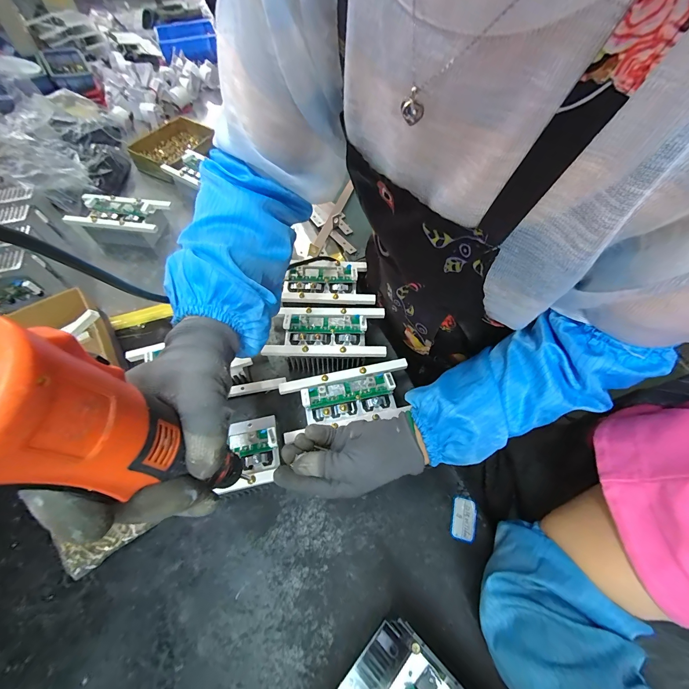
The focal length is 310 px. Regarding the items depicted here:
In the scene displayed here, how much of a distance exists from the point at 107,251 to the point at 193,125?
457 millimetres

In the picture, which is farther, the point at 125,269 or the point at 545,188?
the point at 125,269

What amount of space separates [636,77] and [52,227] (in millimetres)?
873

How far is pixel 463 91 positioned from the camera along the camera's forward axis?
0.487 feet

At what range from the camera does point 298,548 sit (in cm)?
37.1

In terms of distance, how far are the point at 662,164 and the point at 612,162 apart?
0.70 inches

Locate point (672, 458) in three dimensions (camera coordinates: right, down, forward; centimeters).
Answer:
(24.4, 8.5, 22.9)

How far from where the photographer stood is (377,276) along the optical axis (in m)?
0.475

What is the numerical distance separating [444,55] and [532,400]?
26.7 centimetres

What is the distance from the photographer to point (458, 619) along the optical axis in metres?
0.342

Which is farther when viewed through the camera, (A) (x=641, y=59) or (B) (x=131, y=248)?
(B) (x=131, y=248)

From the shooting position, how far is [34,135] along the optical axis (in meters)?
0.626

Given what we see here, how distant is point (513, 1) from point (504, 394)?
10.54 inches

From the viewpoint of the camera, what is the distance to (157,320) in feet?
1.742

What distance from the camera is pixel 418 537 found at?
0.378m

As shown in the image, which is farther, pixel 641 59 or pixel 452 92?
pixel 452 92

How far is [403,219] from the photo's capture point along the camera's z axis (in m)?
0.252

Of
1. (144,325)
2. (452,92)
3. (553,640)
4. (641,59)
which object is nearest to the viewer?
(641,59)

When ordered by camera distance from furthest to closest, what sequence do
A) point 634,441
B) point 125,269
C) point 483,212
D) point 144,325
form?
point 125,269
point 144,325
point 634,441
point 483,212

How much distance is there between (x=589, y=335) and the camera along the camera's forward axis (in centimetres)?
26.0

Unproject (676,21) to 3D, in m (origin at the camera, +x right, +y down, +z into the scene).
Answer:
(0.113, -0.109, 0.105)

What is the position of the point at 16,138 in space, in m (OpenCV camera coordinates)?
(-0.654, -0.412, 0.617)

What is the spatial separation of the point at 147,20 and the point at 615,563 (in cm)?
206.9
